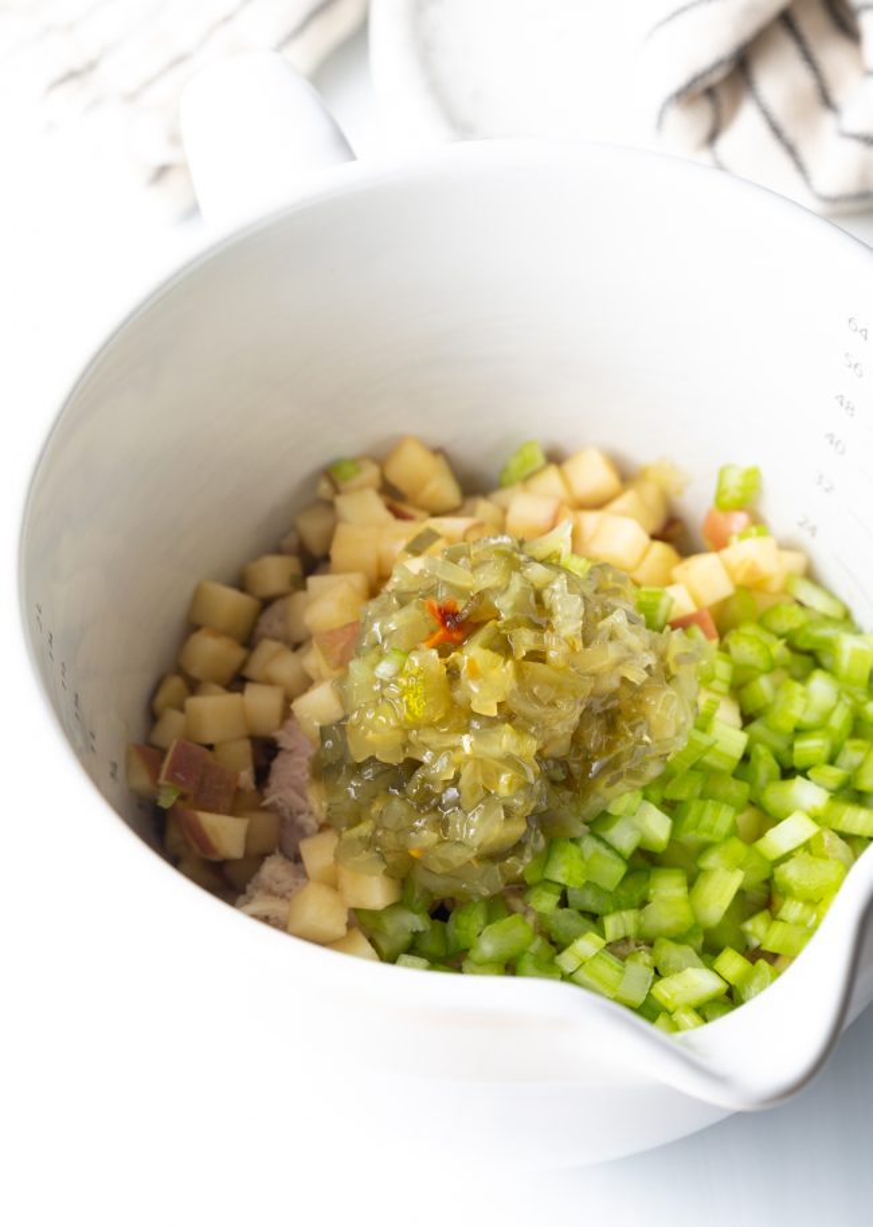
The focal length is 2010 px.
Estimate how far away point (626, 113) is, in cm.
46.5
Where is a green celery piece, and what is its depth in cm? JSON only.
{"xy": [688, 988], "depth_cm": 33.7}
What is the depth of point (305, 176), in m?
0.355
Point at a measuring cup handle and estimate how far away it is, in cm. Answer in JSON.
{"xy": [255, 137], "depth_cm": 35.8}
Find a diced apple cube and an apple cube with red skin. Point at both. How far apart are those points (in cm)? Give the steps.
Diced apple cube: at (223, 610), depth ≈ 39.2 cm
Apple cube with red skin: at (212, 832), depth ≈ 36.3 cm
Gap in the image plane ≈ 4.0 cm
Depth gap = 39.2 − 36.3 = 2.9 cm
Total distance = √(gap in the image plane² + depth gap²) = √(4.0² + 2.9²) = 4.9 cm
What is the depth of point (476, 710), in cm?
33.4
